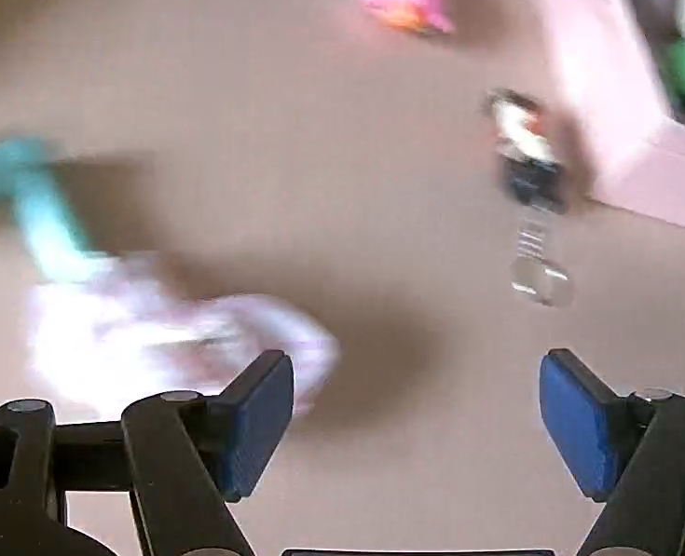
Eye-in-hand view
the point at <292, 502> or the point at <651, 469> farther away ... point at <292, 502>
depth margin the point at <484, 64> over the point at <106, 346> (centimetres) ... 16.6
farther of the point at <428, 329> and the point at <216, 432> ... point at <428, 329>
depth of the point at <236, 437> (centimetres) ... 10.5
